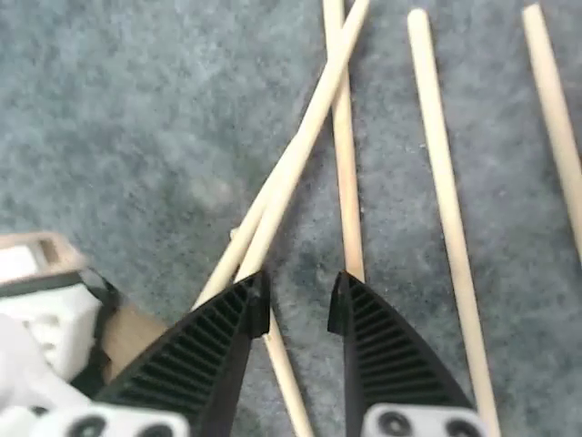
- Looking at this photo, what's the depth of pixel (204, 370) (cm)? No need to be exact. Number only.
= 9
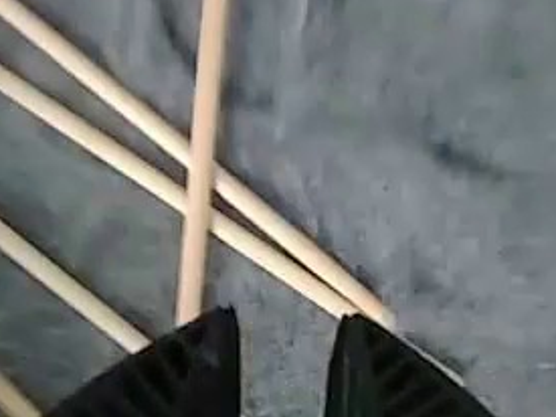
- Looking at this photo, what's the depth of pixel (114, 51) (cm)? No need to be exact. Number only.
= 23
